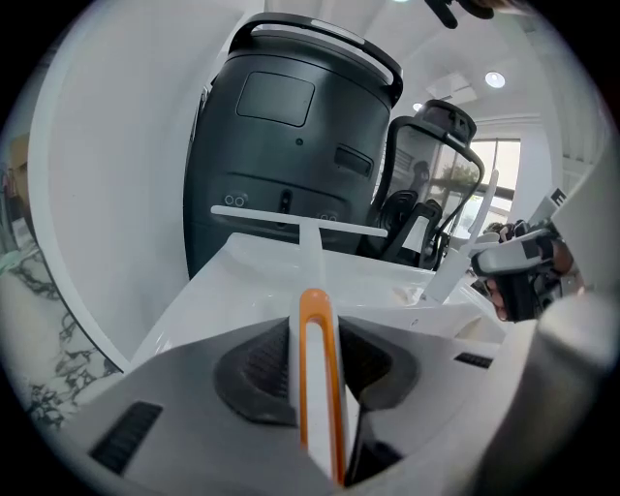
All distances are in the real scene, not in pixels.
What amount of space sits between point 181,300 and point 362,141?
45.4 cm

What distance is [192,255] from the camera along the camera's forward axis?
13.19 inches

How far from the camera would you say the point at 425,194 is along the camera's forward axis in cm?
52.4

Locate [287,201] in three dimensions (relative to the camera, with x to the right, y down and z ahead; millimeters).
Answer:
(-54, -104, 329)

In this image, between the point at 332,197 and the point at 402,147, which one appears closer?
the point at 332,197

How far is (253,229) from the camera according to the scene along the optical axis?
337mm

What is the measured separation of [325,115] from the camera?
0.265m

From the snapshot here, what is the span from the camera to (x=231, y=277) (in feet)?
0.526

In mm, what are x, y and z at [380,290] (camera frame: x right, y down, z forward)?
(123, 78, 238)

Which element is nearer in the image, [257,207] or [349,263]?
[349,263]

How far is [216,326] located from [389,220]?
2.358 feet

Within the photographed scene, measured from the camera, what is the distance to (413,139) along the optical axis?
42.7cm

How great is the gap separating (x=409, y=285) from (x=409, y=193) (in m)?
0.471

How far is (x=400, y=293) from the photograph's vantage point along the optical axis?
0.808ft

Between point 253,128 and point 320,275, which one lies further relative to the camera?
point 253,128

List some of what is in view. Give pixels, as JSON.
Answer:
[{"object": "orange-edged white squeegee", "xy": [318, 368]}]

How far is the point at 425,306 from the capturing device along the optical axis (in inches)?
8.96

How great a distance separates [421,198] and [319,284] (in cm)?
69.9
